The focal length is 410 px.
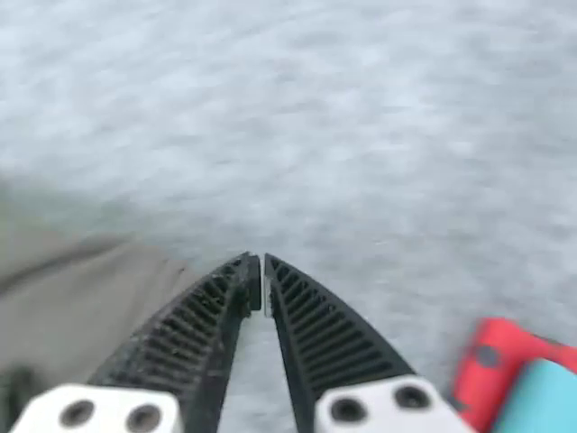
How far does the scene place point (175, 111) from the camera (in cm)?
15.3

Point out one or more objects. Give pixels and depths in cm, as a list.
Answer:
- red shirt (491, 360): 16.8 cm

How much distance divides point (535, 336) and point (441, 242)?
60 mm

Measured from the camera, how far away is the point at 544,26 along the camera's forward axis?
168 millimetres

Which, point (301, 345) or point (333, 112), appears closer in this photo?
point (301, 345)

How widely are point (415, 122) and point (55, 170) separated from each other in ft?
0.452

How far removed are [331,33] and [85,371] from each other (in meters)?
0.157

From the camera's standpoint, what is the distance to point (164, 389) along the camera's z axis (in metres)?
0.081

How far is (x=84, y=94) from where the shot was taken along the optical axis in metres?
0.148

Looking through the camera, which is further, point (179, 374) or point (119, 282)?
point (119, 282)

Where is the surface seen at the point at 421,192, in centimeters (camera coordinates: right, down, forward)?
(5.6, -0.8, 16.8)

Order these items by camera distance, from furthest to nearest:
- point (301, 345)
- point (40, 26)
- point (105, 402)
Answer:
point (40, 26) > point (301, 345) > point (105, 402)

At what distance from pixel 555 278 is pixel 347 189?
0.337 feet

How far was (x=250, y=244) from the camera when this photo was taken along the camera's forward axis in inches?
6.31

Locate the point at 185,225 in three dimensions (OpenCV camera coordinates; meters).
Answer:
(-0.038, 0.005, 0.156)

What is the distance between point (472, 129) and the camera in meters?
0.169

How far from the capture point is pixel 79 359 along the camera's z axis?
153 millimetres

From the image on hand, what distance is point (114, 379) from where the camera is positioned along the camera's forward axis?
0.269ft
